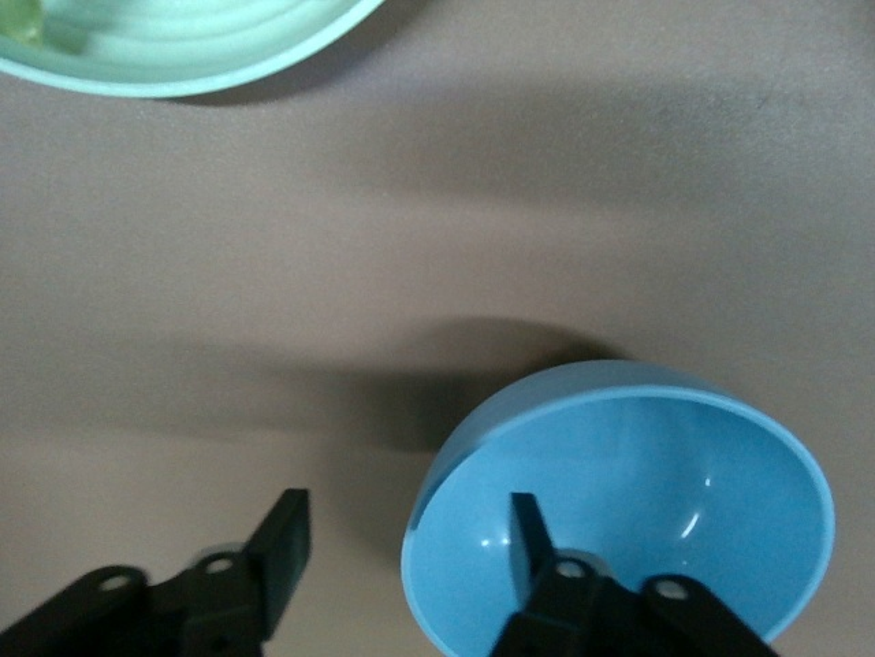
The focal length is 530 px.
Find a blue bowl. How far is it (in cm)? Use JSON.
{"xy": [654, 472], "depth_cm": 21.3}
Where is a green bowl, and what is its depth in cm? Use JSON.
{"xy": [146, 48], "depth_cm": 14.3}
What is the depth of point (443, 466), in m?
0.151
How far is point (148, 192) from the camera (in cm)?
17.1
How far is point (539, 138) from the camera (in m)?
0.166
